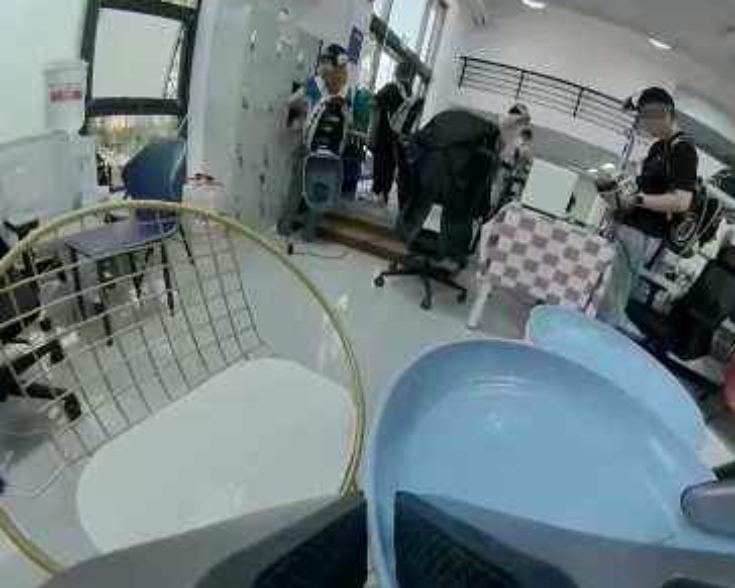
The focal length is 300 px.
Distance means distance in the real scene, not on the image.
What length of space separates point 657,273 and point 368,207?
2.597 metres

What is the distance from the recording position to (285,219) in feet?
8.724

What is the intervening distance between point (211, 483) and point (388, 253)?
232.5cm

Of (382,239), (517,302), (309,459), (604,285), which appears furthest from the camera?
(382,239)

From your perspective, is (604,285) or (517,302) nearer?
(604,285)

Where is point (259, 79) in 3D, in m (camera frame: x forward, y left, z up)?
(2.150, 0.831, 1.690)

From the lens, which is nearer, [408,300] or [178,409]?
[178,409]

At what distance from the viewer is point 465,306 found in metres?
2.035

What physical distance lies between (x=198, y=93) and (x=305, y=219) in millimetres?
1421

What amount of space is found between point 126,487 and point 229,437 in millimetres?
153

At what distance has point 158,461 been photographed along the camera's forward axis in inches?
12.63

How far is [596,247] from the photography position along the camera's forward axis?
51.91 inches

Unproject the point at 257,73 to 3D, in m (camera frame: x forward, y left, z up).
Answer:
(2.107, 0.836, 1.717)

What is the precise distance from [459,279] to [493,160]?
1070 mm

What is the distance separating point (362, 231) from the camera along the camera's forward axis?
2786 millimetres

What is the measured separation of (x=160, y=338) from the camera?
1.199 meters

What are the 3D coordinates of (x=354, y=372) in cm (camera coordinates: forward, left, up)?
(50.0, 2.3, -13.2)

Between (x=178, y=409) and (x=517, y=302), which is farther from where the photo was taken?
(x=517, y=302)

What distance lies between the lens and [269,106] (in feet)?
7.665

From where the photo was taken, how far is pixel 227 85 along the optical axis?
2.074m

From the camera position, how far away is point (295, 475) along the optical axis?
34.3 centimetres

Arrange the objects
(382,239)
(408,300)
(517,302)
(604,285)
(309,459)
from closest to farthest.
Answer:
(309,459) < (604,285) < (408,300) < (517,302) < (382,239)

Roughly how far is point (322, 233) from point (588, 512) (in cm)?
277.4
